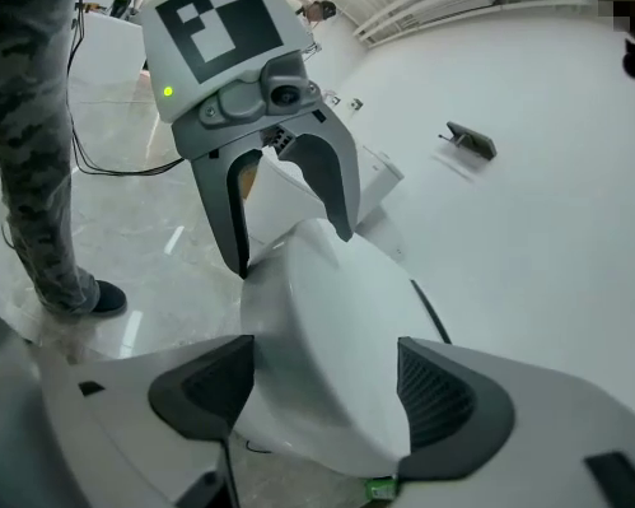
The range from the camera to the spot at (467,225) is 635 mm.
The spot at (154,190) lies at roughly 758 mm from the camera.
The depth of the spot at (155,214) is 700 mm.
